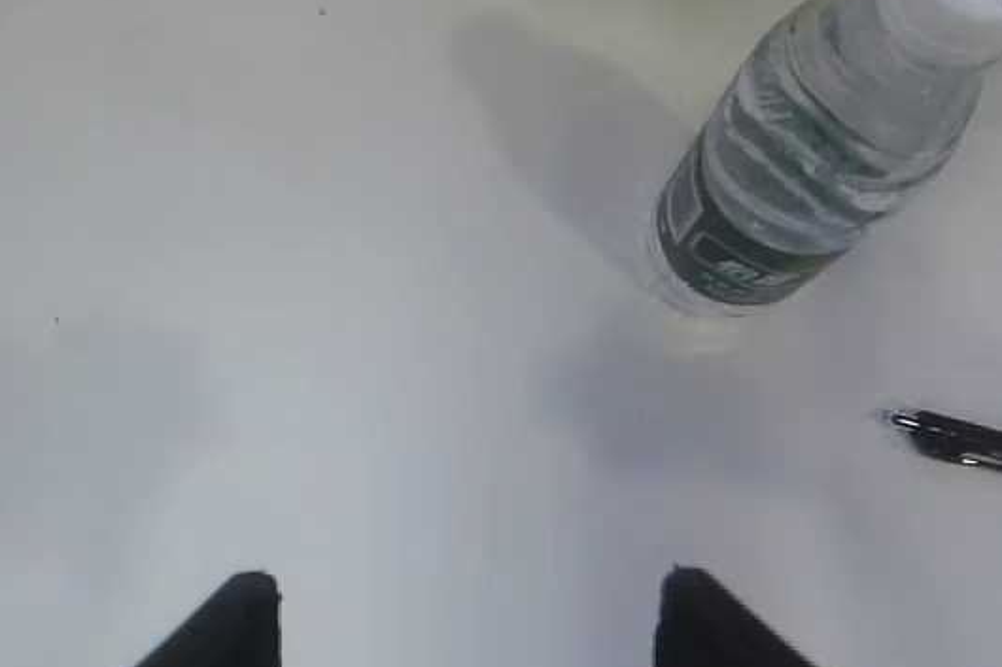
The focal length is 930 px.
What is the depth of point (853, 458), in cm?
34.5
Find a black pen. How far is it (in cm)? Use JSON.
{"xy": [950, 441], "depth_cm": 34.1}
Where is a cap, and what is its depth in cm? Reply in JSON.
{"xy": [963, 17], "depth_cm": 18.6}
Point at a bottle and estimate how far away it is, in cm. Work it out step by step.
Position in the image: (849, 106)
Edge pixels: (747, 60), (928, 181)
Apparent size = sqrt((928 - 747)**2 + (181 - 60)**2) = 218 px
Real size ~ 5.6 cm
Distance = focal length * real size / apparent size = 930 * 5.6 / 218 = 23.9 cm
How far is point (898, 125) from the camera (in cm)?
22.0
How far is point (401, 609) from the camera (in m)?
0.327
